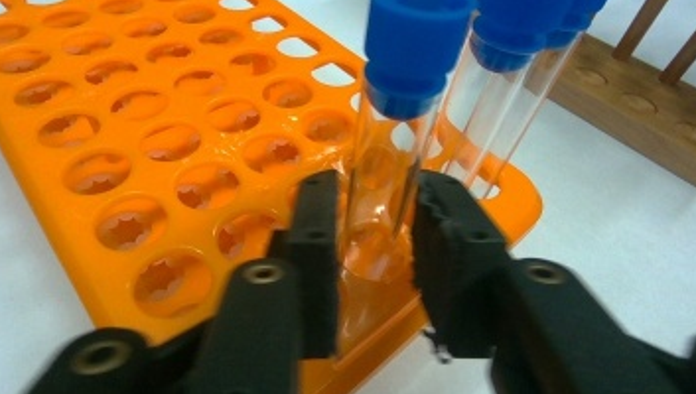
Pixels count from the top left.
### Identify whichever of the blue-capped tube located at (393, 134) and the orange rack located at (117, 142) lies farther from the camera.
the orange rack

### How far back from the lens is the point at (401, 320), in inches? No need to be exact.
approximately 4in

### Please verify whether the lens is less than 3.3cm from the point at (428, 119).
no

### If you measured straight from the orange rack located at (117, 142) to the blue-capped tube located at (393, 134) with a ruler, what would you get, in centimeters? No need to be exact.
approximately 10cm

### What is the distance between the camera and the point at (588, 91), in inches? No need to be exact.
approximately 9in

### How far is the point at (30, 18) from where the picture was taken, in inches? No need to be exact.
approximately 7in

